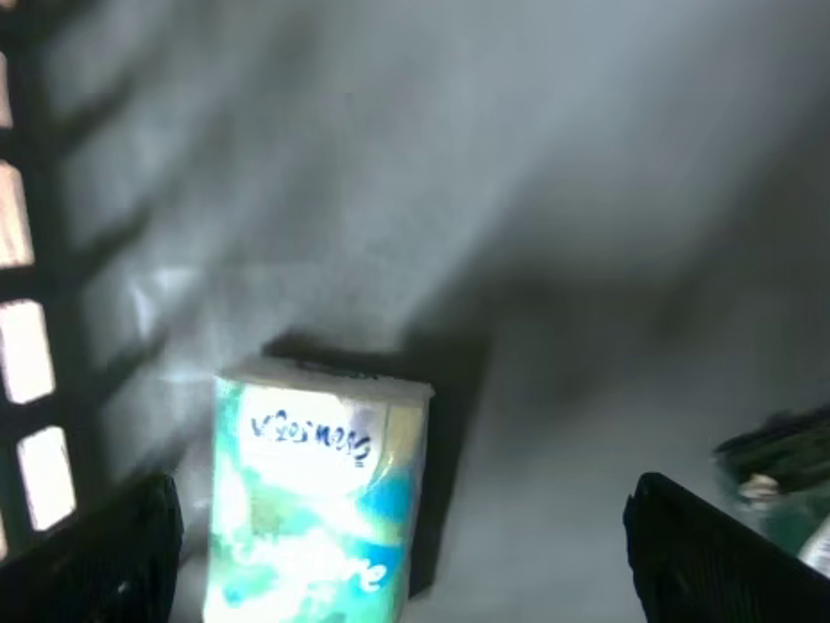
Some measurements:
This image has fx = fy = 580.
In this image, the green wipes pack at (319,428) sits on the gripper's left.
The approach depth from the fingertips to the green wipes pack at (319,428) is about 4.2 centimetres.
